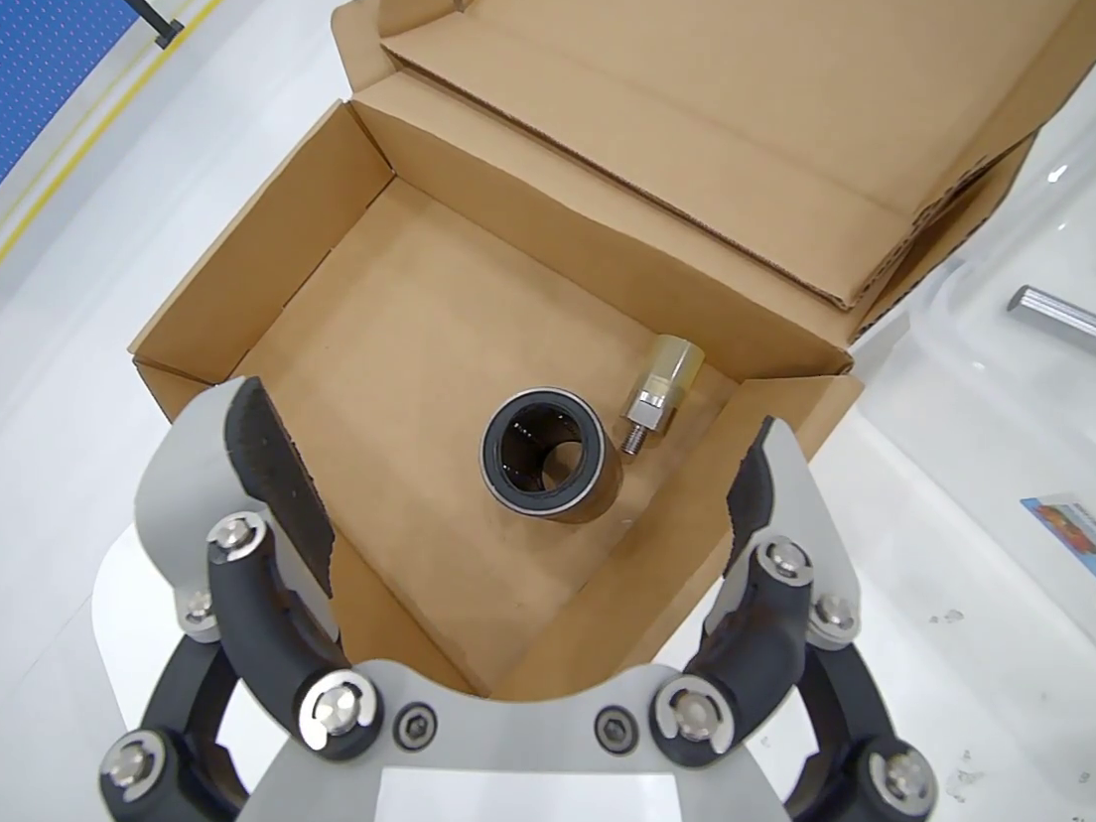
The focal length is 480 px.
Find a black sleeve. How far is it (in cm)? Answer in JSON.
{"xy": [542, 467], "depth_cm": 24.6}
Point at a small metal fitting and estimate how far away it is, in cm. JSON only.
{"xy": [657, 393], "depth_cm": 22.3}
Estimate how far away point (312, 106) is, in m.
1.423
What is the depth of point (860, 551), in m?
0.200
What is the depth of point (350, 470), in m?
0.285
